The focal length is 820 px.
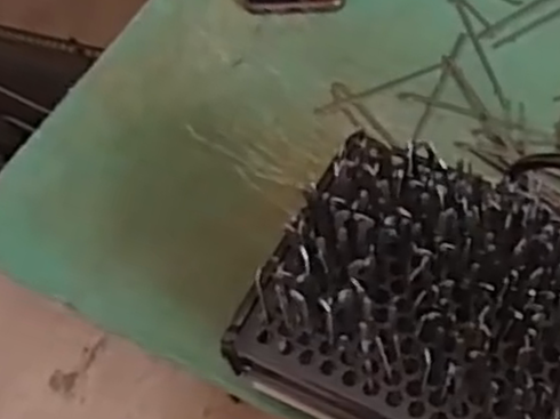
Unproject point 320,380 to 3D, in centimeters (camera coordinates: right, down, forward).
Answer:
(2.1, 8.4, 39.9)

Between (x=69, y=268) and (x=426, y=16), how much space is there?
312mm

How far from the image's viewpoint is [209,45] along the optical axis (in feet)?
2.05

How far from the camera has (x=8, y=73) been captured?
1289 millimetres

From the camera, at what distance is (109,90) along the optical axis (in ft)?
2.01

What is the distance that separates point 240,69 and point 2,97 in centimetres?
47.1

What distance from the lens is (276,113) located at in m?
0.59

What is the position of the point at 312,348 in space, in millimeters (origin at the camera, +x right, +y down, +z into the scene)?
(17, 68, 398)

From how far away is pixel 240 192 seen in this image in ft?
1.83

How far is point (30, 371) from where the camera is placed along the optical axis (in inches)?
46.84

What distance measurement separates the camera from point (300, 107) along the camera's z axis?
58.9 centimetres

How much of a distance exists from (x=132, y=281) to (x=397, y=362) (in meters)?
0.21

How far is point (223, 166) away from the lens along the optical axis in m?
0.57

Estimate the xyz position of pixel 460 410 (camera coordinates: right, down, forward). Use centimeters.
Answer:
(8.5, 9.5, 37.5)

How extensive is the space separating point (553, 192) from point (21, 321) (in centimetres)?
91.5

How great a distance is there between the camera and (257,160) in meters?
0.57

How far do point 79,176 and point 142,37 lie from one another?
125 mm

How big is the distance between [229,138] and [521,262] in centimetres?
26.9
